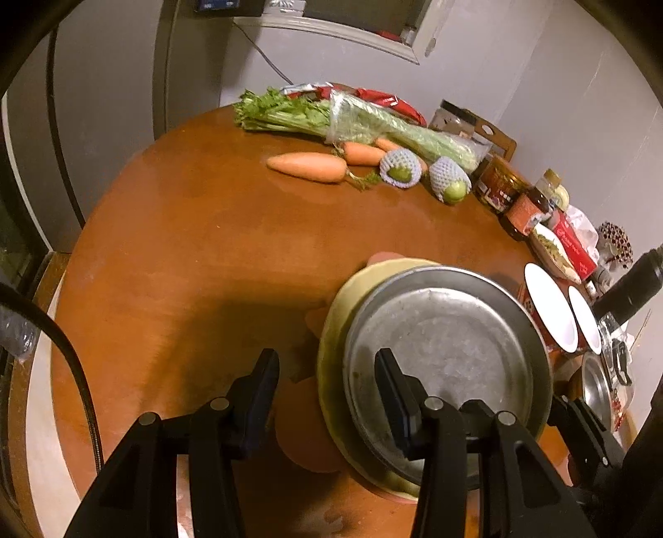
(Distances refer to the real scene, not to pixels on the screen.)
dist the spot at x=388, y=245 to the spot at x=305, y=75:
47 inches
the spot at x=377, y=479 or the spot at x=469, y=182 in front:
the spot at x=377, y=479
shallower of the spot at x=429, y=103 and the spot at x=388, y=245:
the spot at x=388, y=245
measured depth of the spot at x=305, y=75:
35 inches
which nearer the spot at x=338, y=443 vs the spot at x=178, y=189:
the spot at x=338, y=443
